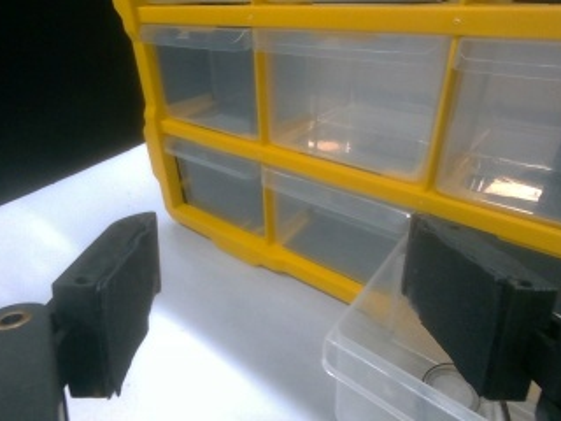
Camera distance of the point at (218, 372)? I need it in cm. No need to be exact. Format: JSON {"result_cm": 26}
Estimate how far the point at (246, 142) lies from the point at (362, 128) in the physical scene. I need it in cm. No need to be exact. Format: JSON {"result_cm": 10}
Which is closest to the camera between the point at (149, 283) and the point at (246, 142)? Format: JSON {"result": "point at (149, 283)"}
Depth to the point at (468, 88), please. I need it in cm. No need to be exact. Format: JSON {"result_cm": 19}
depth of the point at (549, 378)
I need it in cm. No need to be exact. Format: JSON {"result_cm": 7}
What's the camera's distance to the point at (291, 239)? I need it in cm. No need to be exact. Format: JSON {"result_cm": 33}
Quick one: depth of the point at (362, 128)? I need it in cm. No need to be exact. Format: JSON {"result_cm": 24}
